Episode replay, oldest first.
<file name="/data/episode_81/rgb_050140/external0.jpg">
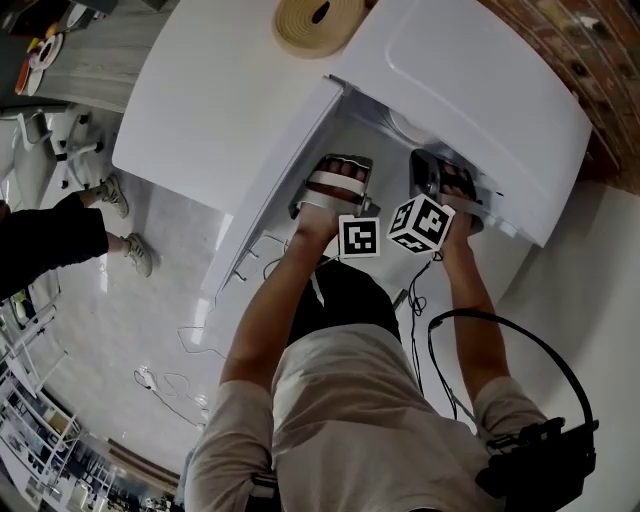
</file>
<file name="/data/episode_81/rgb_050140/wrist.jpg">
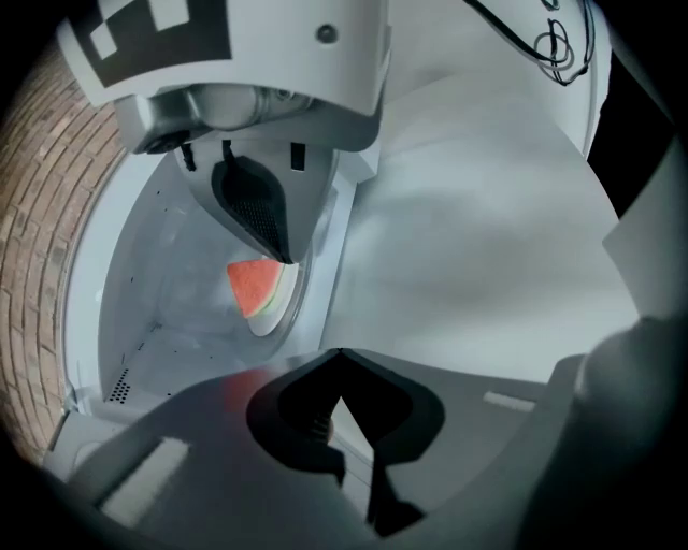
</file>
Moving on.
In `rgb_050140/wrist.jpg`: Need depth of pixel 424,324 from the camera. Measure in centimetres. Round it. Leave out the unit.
14
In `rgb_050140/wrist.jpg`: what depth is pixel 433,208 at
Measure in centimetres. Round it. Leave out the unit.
16
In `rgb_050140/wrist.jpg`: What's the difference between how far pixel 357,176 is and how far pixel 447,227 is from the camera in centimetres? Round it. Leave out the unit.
7
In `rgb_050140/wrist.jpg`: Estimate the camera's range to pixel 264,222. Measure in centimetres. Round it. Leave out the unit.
10
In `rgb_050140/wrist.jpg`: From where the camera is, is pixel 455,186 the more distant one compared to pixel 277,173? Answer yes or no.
yes
